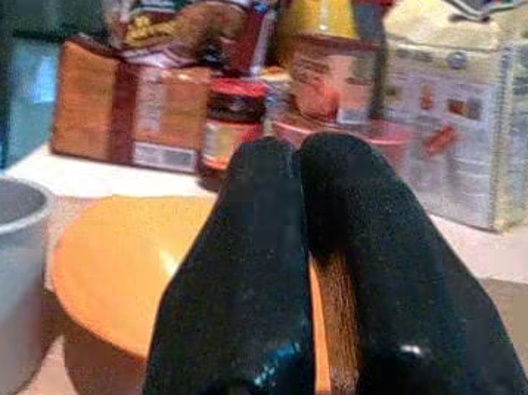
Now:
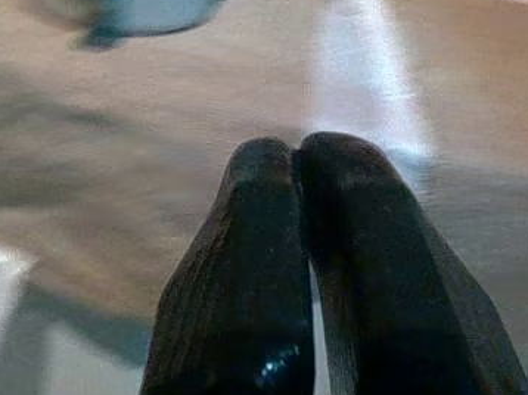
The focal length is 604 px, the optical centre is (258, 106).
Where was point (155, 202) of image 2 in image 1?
out of view
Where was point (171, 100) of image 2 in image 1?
out of view
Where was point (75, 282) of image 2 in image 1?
out of view
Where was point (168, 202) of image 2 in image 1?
out of view
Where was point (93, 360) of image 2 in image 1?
out of view
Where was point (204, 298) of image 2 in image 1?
on the gripper
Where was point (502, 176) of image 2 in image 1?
out of view
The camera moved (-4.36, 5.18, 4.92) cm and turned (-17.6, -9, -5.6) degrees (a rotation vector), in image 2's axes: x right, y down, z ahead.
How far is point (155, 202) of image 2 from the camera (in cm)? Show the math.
Match in image 1: out of view, so can't triangulate
Depth by eye ≈ 21.8 cm
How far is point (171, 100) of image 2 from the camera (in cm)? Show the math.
Match in image 1: out of view, so can't triangulate
Depth by eye ≈ 20.2 cm
